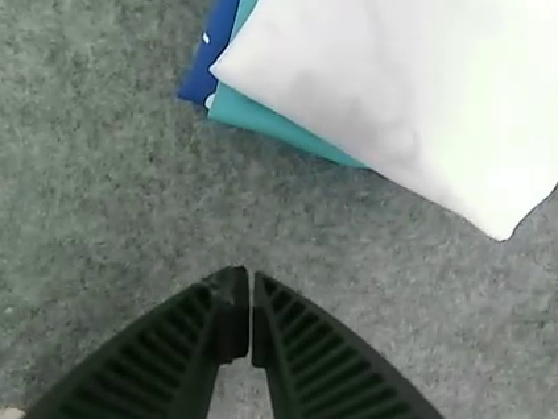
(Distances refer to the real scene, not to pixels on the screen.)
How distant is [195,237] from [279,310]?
15.6 cm

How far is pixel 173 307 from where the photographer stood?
117 millimetres

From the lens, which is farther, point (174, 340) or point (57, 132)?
point (57, 132)

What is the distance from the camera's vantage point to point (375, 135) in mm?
231

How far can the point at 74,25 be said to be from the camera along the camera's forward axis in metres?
0.251

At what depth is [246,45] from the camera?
0.228 m

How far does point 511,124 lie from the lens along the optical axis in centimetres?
23.5

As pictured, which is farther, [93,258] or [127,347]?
[93,258]

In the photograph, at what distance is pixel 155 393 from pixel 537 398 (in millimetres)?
289

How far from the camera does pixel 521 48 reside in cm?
23.6

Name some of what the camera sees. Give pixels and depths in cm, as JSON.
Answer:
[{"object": "white shirt", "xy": [449, 30], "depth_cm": 23.1}, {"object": "blue shirt", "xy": [230, 17], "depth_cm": 24.6}, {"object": "teal shirt", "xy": [276, 120], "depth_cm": 24.2}]

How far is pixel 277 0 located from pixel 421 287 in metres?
0.160

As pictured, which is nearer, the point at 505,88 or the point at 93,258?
the point at 505,88

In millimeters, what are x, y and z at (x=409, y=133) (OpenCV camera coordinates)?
(51, -30, 230)

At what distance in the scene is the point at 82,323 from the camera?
0.264 m

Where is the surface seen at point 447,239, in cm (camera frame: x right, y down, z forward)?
(8.6, 1.5, 30.3)

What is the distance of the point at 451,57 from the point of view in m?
0.231

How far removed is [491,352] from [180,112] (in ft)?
0.664
